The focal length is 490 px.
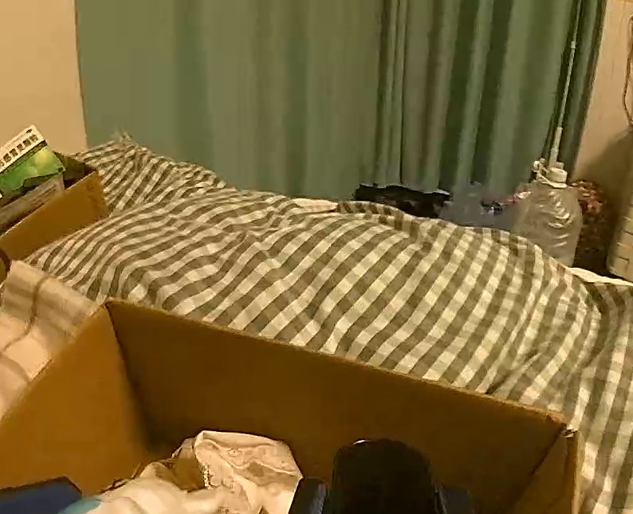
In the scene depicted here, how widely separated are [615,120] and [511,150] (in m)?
0.499

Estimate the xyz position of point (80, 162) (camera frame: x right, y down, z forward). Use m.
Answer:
(-0.278, -0.123, 0.532)

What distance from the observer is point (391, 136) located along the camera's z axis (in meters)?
2.252

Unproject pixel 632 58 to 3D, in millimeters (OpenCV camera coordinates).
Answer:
(1235, -909, 1620)

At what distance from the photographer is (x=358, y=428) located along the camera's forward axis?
0.201 m

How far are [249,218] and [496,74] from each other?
189.1cm

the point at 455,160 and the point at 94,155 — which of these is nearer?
the point at 94,155

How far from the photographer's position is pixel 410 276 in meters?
0.373

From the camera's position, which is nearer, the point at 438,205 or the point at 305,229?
the point at 305,229

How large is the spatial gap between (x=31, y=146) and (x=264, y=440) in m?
0.487

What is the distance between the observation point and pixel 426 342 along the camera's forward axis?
33.5 centimetres

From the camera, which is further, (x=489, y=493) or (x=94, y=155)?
(x=94, y=155)

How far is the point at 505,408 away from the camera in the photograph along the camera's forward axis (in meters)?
0.169

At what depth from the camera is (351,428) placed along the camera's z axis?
202 millimetres

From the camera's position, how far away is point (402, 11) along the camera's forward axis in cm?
198.8

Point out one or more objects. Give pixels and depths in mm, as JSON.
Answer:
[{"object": "dark glossy cup", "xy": [383, 512], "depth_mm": 111}, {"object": "bed", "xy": [399, 304], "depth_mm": 357}]

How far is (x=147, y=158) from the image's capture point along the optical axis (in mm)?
657

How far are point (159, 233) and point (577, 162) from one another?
2020 millimetres
